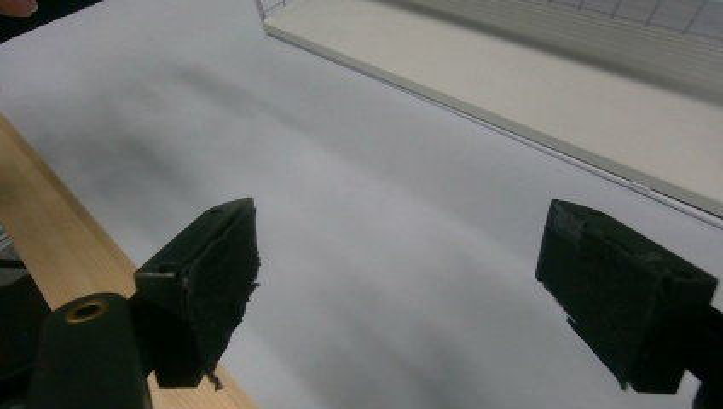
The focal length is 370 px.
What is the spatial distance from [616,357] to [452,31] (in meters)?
0.30

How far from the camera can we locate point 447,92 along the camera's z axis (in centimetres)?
26.6

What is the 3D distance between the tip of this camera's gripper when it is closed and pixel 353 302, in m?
0.10

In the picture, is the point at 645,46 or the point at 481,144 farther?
the point at 645,46

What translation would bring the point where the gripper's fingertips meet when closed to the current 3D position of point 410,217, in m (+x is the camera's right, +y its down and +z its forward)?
(0.021, -0.001, 0.111)

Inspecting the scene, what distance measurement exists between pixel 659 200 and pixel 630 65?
11.2 cm

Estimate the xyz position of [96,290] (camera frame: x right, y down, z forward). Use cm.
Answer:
(-16.6, 5.4, 23.2)

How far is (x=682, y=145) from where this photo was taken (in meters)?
0.22

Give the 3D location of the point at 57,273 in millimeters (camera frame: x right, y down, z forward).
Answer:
(-200, 45, 243)

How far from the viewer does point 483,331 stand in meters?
0.18

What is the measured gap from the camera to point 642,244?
7.3 centimetres

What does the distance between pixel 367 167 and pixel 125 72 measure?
26.8cm

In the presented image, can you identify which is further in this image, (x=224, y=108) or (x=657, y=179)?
(x=224, y=108)

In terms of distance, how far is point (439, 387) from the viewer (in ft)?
0.56

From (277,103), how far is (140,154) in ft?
0.36

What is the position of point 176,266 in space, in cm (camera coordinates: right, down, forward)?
(-3.2, 1.1, 6.5)

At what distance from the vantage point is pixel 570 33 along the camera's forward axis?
292 mm

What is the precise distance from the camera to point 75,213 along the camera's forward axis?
0.878ft

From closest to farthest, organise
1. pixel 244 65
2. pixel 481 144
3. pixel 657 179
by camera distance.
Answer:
pixel 657 179
pixel 481 144
pixel 244 65

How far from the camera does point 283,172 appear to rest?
25.4 centimetres

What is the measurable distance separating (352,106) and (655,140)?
0.20 metres

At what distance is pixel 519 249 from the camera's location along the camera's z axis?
0.670 ft

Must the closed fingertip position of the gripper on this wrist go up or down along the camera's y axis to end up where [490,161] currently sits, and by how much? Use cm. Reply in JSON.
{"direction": "up", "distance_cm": 3.7}

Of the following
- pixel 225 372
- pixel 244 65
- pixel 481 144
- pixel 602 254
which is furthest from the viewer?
pixel 244 65

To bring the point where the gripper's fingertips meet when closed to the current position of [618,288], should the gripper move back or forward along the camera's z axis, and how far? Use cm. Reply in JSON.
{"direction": "back", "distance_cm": 4.0}

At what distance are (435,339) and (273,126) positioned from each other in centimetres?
19.2

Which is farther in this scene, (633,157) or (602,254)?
(633,157)
